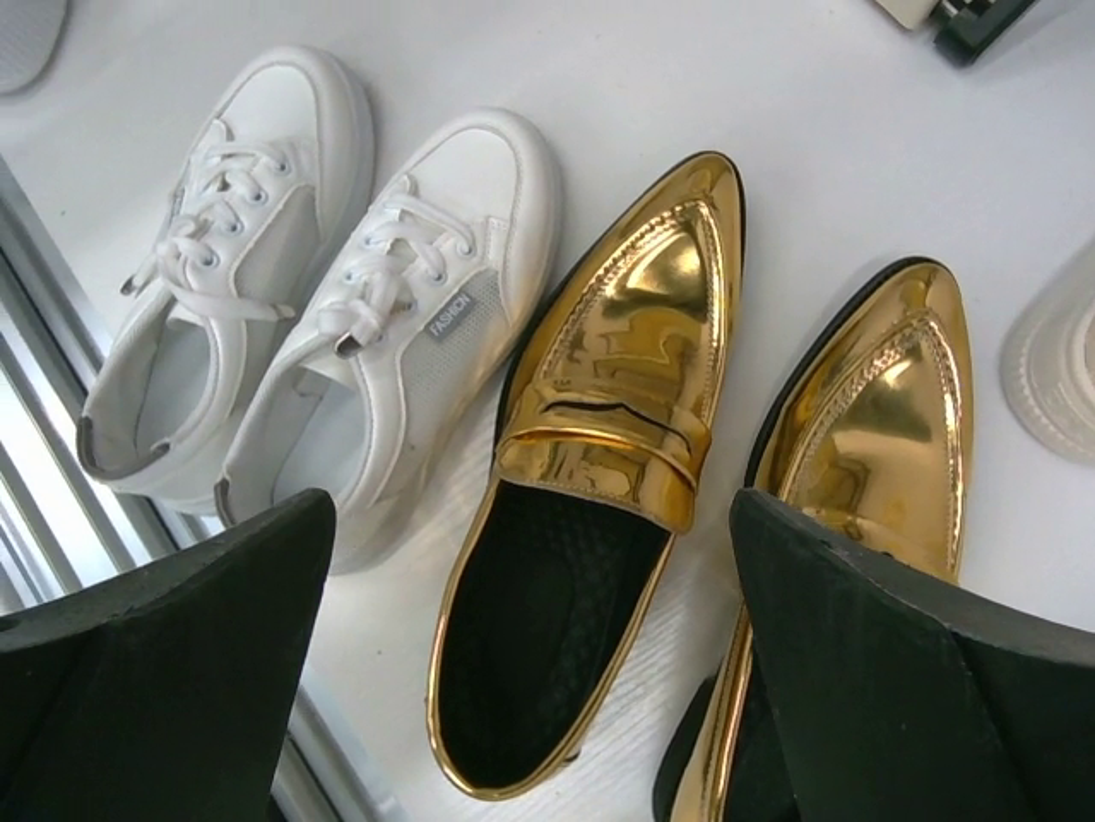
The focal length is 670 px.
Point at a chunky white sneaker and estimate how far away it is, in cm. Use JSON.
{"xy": [271, 192], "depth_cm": 29.9}
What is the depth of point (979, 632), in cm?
7.5
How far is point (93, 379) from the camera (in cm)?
36.5
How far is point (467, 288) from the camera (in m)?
0.300
